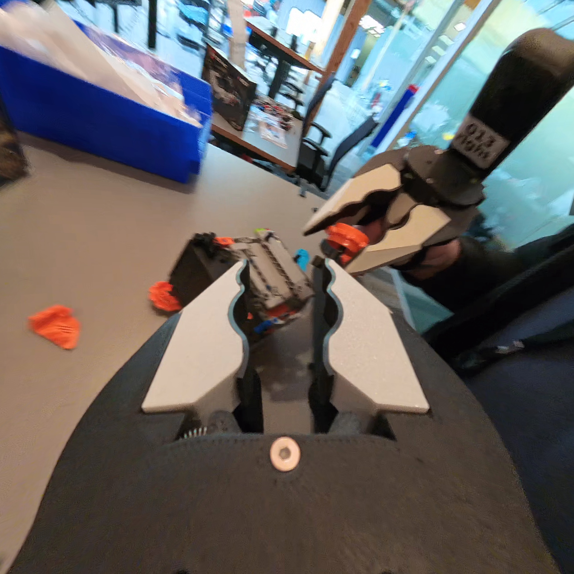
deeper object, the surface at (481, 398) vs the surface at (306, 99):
surface at (306, 99)
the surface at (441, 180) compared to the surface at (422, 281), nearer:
surface at (441, 180)
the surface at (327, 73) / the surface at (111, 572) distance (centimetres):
408.4
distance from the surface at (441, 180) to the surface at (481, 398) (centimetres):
19.9
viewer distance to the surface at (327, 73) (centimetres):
303.1
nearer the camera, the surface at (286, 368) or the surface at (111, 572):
surface at (111, 572)
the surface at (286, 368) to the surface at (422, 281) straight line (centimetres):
21.2
